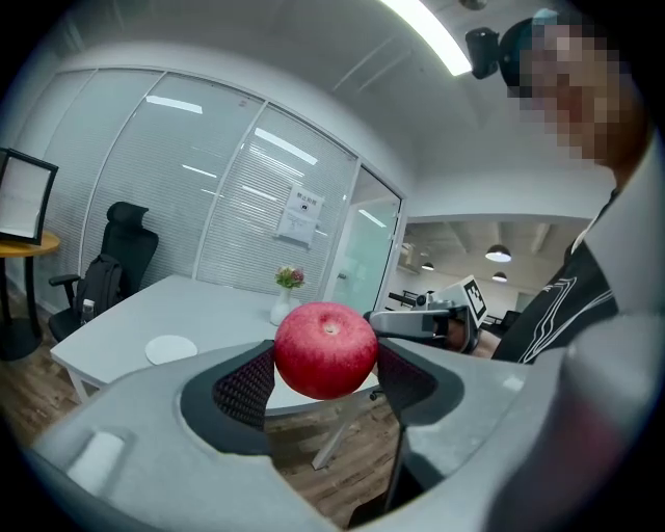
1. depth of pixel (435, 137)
about 2.037 m
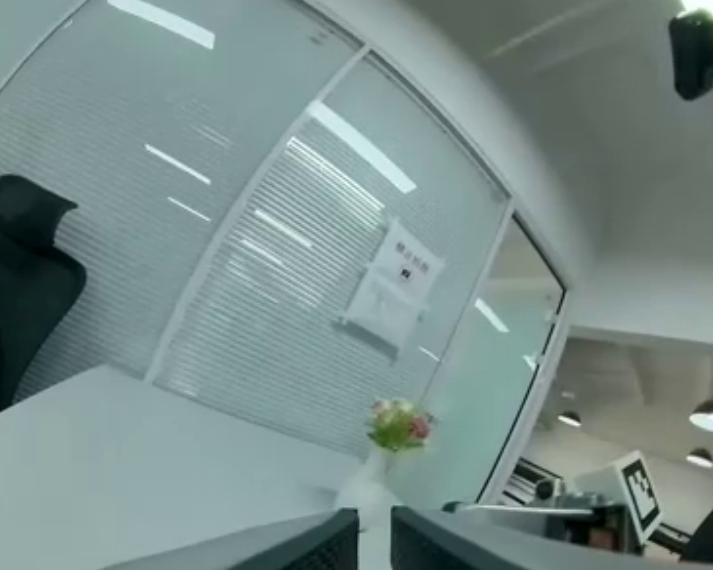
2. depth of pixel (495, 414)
about 1.648 m
